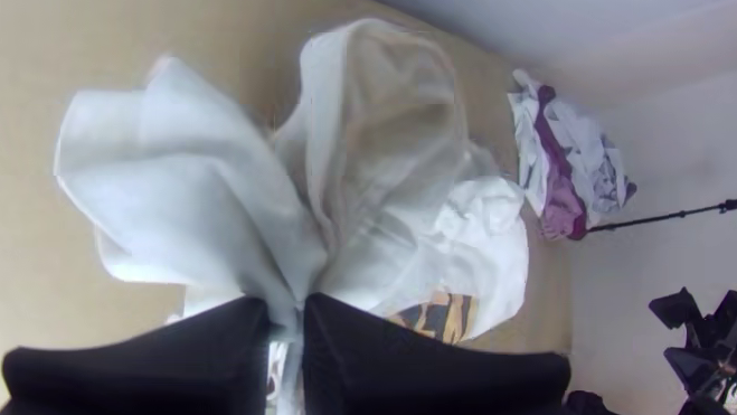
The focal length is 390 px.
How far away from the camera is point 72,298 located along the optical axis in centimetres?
18.8

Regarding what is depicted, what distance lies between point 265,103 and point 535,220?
561 millimetres

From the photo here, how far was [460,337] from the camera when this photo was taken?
0.44 meters

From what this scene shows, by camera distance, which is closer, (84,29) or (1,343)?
(1,343)

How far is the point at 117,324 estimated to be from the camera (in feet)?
0.68

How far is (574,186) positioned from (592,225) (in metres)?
0.10

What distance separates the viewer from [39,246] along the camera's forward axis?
0.18 m

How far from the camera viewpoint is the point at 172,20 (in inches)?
10.32

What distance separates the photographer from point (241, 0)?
31.3cm

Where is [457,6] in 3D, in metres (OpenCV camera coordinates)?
(0.179, -0.357, 0.622)

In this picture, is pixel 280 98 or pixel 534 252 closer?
pixel 280 98

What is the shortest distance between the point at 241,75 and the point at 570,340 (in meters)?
0.91

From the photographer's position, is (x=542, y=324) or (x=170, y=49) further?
(x=542, y=324)

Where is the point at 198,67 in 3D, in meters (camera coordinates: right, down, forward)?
(-0.133, -0.114, 0.274)

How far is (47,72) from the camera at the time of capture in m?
0.19

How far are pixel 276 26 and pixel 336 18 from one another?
8.7 cm

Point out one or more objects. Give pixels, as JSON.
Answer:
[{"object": "t-shirt", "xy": [188, 169]}]

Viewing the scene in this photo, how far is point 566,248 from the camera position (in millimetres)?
816
